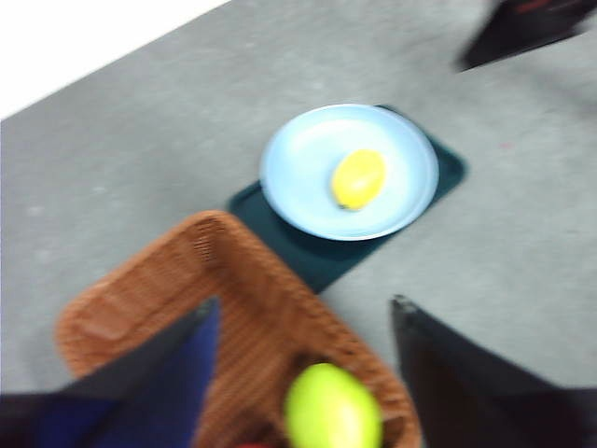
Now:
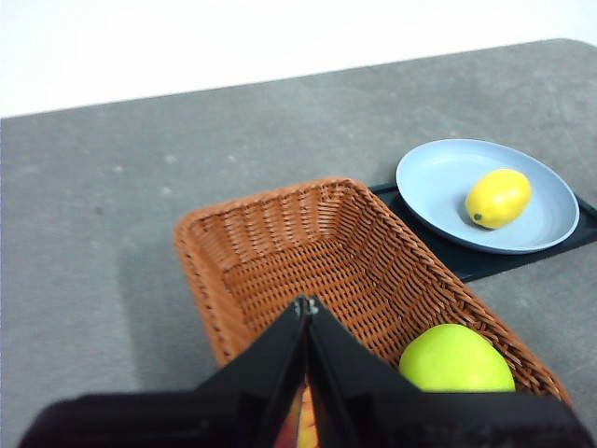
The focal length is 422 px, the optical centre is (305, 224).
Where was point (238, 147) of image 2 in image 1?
[102, 172]
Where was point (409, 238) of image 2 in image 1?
[278, 271]
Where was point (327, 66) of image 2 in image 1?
[173, 22]
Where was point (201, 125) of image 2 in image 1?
[56, 152]
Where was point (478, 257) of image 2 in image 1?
[352, 243]
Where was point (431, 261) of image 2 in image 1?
[299, 294]
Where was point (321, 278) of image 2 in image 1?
hidden
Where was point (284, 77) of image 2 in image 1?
[130, 50]
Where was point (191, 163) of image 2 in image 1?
[59, 210]
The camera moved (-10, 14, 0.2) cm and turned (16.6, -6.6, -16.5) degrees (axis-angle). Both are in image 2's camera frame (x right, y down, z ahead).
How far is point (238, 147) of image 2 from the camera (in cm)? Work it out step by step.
Same point in image 1: (102, 172)
Lens distortion: small
Corrected for the turn = (102, 172) rotated by (-16.6, 6.6, 16.5) degrees = (165, 247)
Disparity in y = 247 − 147 = 100 px
Pixels from centre = 247 − 224 = 23 px
Depth = (focal length × move down − pixels from centre × move ahead) / disparity = (422 × 14 − 23 × 0.2) / 100 = (5908 − 4.6) / 100 = 5903.4 / 100 = 59.0 cm
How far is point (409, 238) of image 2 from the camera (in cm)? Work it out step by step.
Same point in image 1: (278, 271)
Lens distortion: small
Corrected for the turn = (278, 271) rotated by (-16.6, 6.6, 16.5) degrees = (294, 397)
Disparity in y = 397 − 238 = 159 px
Pixels from centre = 397 − 224 = 173 px
Depth = (focal length × move down − pixels from centre × move ahead) / disparity = (422 × 14 − 173 × 0.2) / 159 = (5908 − 34.6) / 159 = 5873.4 / 159 = 36.9 cm
